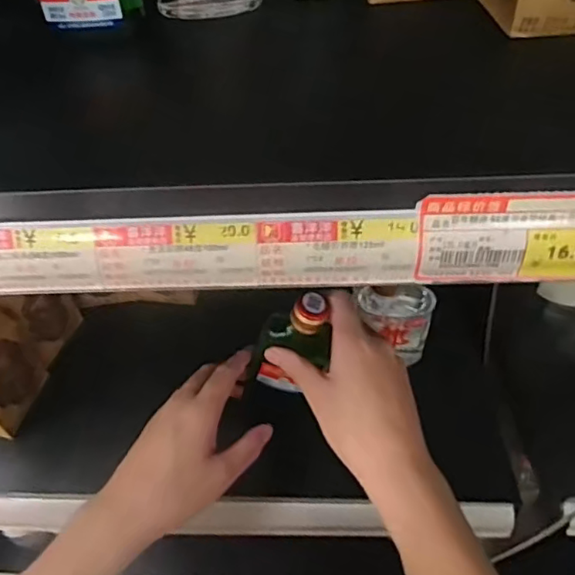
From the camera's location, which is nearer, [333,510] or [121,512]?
[121,512]

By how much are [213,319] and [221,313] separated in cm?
1.1

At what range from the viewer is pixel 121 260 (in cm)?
21.5

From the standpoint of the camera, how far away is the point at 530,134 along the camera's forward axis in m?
0.397

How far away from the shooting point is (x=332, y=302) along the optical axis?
44.6cm

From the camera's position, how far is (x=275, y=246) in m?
0.213

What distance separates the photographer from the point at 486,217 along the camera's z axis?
0.210 meters

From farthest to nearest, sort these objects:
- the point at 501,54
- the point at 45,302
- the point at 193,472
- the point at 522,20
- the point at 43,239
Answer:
the point at 45,302 > the point at 193,472 > the point at 501,54 > the point at 522,20 > the point at 43,239

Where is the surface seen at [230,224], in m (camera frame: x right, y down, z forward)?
(-0.022, -0.025, 0.208)

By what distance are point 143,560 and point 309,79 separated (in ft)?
1.959

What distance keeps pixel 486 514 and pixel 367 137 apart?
329 millimetres

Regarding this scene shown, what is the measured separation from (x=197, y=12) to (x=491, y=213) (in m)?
0.228

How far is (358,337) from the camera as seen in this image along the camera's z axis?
0.426 metres

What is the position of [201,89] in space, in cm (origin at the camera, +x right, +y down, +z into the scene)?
(-6.1, -14.0, 36.6)

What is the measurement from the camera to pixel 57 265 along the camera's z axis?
0.216 meters

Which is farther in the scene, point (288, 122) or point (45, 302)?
point (45, 302)

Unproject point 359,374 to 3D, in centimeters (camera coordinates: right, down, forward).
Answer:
(4.8, 5.7, 41.5)

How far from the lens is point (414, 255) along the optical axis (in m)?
0.217

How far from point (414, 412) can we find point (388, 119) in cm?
21.3

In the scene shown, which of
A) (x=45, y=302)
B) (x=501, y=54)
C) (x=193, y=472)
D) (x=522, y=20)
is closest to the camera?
(x=522, y=20)

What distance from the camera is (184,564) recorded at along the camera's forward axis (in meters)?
0.731

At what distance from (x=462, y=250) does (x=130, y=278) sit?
129mm
